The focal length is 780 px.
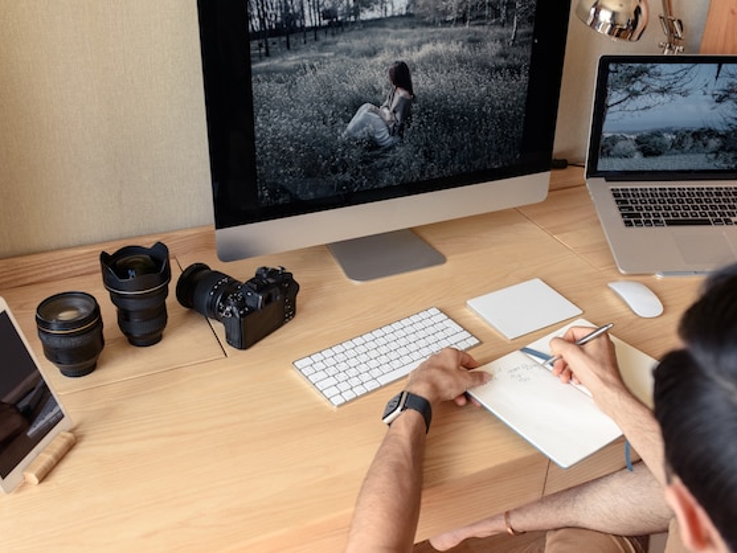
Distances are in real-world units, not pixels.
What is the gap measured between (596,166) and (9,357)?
3.60ft

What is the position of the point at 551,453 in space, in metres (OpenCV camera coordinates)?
(0.23, 0.22, 0.97)

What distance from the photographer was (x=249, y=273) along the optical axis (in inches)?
52.8

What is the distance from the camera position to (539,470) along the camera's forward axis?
102 cm

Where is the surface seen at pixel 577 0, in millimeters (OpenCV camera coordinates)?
(396, -523, 1489)

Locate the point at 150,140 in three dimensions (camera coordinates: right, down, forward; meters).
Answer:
(-0.37, -0.23, 1.31)

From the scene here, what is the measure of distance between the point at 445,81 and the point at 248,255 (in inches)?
16.8

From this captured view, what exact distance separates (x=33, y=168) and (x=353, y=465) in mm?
718

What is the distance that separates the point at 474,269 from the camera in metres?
1.39

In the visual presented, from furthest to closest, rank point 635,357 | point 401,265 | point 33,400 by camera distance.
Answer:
point 401,265 → point 635,357 → point 33,400

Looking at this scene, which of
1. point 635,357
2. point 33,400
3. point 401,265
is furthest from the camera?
point 401,265

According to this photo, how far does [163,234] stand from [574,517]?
849mm

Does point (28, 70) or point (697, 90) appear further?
point (697, 90)

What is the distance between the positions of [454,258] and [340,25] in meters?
0.47

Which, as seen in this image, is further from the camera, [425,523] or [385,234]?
[385,234]

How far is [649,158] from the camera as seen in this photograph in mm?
1533

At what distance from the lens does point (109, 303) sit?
1254 mm

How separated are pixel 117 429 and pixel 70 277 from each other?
1.38 ft

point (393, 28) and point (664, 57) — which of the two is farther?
point (664, 57)

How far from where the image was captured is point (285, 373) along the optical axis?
1113mm

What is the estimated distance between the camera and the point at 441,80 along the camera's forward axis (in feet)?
4.16

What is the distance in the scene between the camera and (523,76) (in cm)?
135

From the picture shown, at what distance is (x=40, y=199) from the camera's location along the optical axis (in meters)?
1.28
